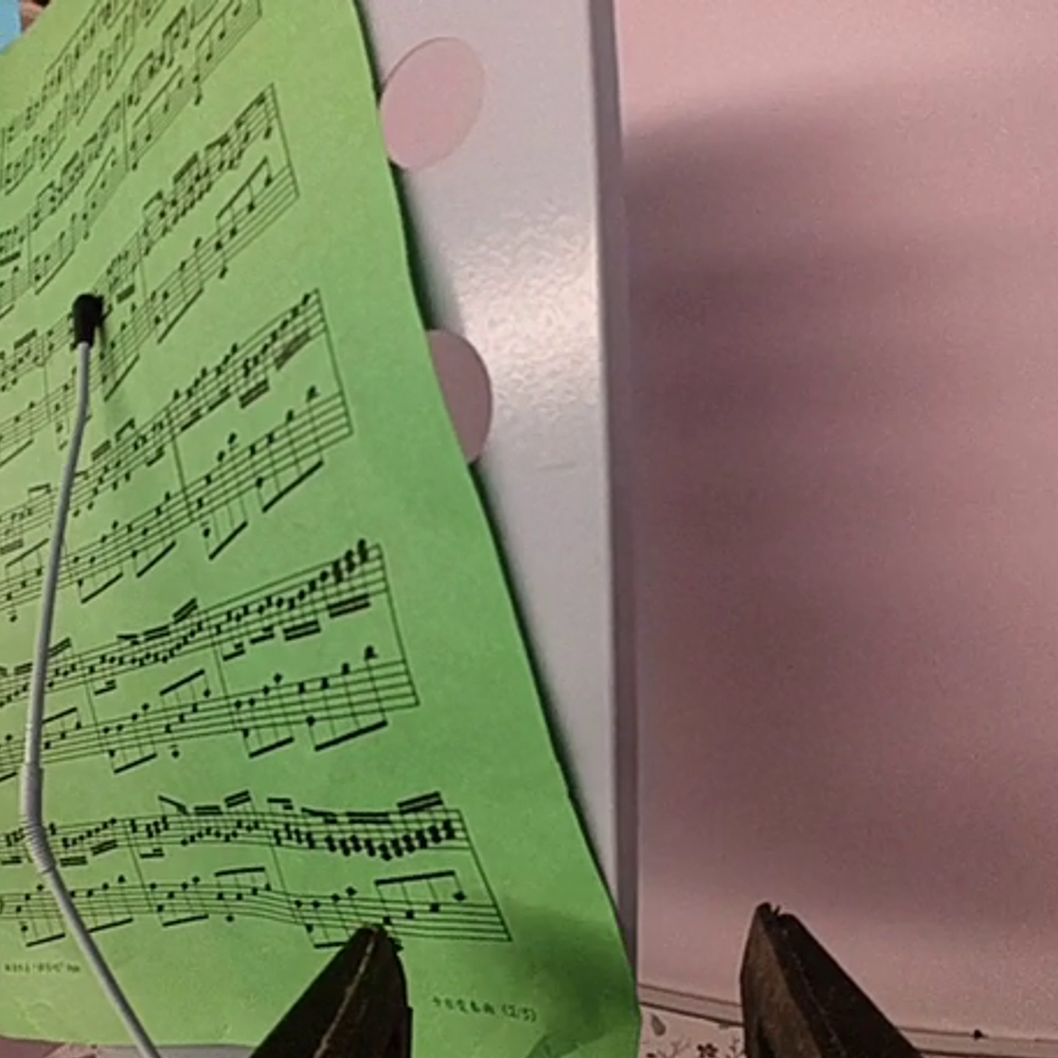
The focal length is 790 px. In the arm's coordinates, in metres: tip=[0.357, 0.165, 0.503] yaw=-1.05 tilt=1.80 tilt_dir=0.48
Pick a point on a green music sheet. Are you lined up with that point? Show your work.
Green music sheet: pixel (300, 752)
Where the gripper would land if lowered straight down: (600, 1056)
Error right in the image ≈ -0.041 m
Error up in the image ≈ 0.029 m
Image right, in the arm's axes = (cos(yaw), sin(yaw)) = (cos(-1.05), sin(-1.05)) = (0.498, -0.867)
Image up, in the arm's axes = (-sin(yaw), cos(yaw)) = (0.867, 0.498)
Move = error right * image right + error up * image up = -0.041 * (0.498, -0.867) + 0.029 * (0.867, 0.498) = (0.005, 0.050) m
New position = tip + move = (0.357, 0.165) + (0.005, 0.050) = (0.362, 0.215) m
Length of the move = sqrt(0.005^2 + 0.050^2) = 0.050 m
Lined up (within 0.02 m)? 0.050 >= 0.02, so no
